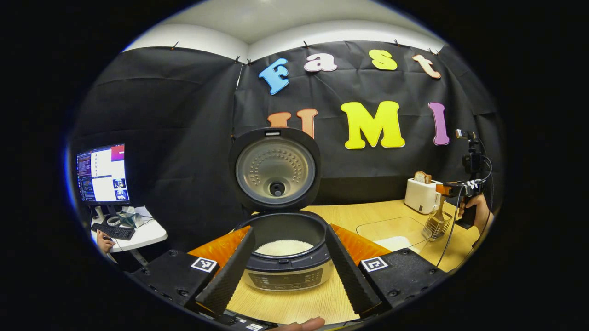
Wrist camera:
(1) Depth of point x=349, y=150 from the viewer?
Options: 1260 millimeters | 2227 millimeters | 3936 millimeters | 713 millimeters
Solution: 713 millimeters
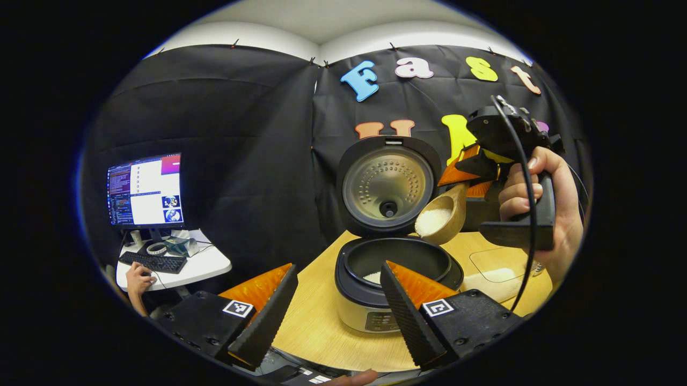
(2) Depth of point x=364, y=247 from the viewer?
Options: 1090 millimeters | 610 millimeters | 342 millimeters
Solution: 342 millimeters
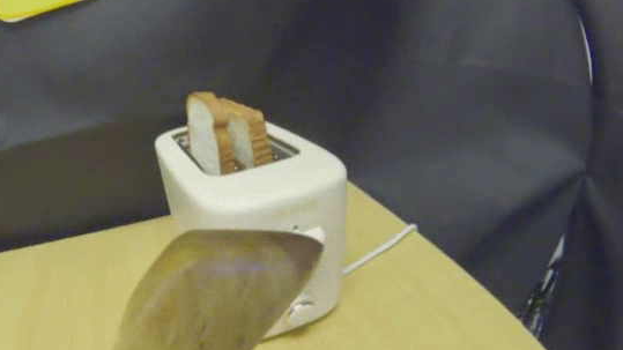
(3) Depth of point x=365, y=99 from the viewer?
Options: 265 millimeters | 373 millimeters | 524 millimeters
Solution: 524 millimeters
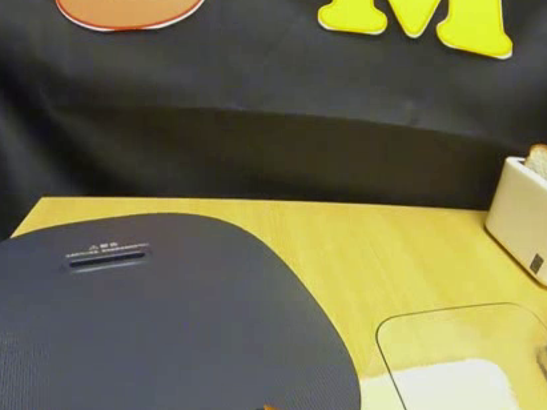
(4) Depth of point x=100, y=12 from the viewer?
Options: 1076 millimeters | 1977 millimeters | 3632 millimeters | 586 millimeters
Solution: 586 millimeters
